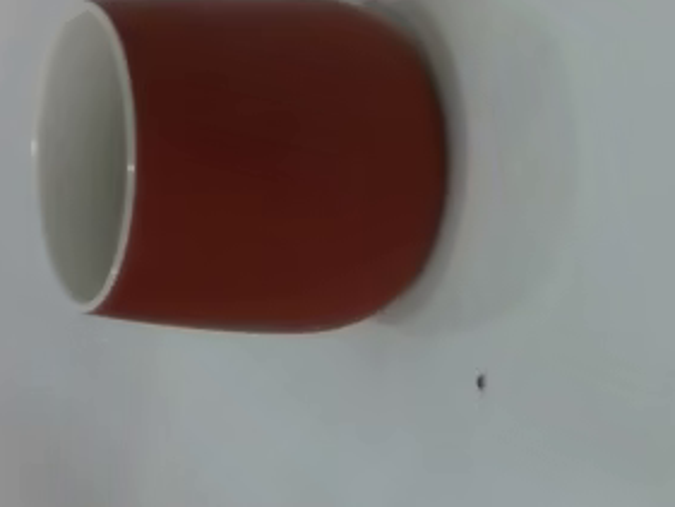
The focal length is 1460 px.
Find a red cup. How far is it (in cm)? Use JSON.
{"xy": [255, 164], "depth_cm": 35.4}
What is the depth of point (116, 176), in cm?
39.2
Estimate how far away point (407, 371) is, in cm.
41.3
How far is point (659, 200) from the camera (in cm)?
31.8
